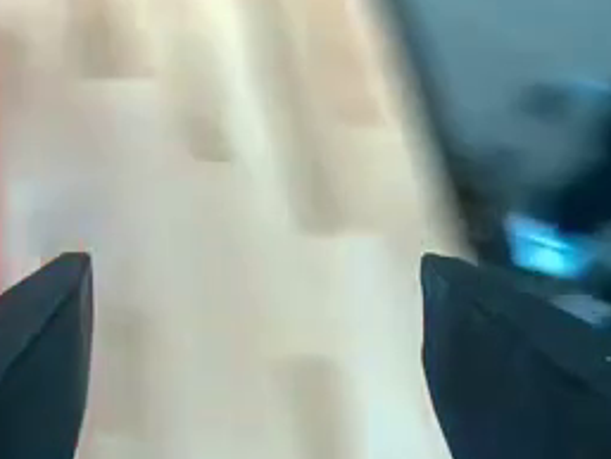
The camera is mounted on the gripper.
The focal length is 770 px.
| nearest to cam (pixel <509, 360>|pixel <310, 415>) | pixel <509, 360> |
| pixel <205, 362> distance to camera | 43.1 centimeters |
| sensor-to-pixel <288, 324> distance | 45.3 centimeters |
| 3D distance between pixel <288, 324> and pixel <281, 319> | 0.5 centimeters |
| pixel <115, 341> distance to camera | 41.9 centimeters |
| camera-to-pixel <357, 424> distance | 45.0 centimeters |
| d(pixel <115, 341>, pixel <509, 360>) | 35.9 centimeters |
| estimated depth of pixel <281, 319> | 45.3 centimeters |
